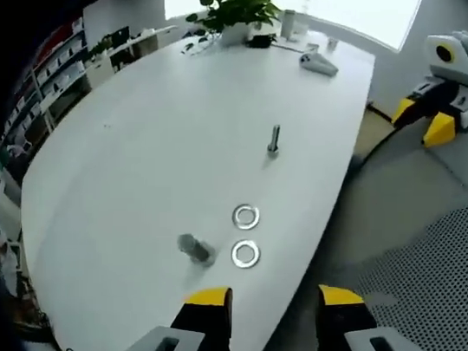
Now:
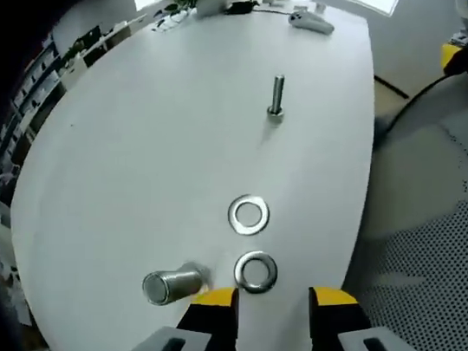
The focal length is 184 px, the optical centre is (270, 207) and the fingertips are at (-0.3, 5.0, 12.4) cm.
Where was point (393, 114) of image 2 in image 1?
[369, 151]
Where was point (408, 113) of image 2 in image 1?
[381, 149]
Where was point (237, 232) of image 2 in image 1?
[237, 227]
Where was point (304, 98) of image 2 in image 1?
[297, 138]
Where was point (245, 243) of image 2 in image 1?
[241, 234]
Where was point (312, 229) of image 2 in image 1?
[289, 231]
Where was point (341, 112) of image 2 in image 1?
[324, 151]
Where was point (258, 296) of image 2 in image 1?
[246, 271]
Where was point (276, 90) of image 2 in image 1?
[274, 135]
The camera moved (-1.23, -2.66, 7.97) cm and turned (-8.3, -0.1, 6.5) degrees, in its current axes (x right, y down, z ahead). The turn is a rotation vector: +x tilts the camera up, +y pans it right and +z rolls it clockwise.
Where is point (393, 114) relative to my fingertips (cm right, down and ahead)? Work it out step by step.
In image 1: (369, 151)
Lens distortion: too large to triangulate
Depth ≈ 19.3 cm
Right of the camera ≈ 17.5 cm
Down from the camera ≈ -13.1 cm
From the fingertips = (right, down, depth) - fingertips = (17.5, -13.1, 19.3) - (-0.3, 5.0, 12.4) = (17.8, -18.1, 6.9) cm
Between the fingers? no
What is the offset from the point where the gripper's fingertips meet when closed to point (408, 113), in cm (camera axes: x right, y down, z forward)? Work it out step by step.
In image 1: (381, 149)
Lens distortion: too large to triangulate
Depth ≈ 16.8 cm
Right of the camera ≈ 18.4 cm
Down from the camera ≈ -12.5 cm
From the fingertips = (right, down, depth) - fingertips = (18.4, -12.5, 16.8) - (-0.3, 5.0, 12.4) = (18.7, -17.5, 4.4) cm
Between the fingers? no
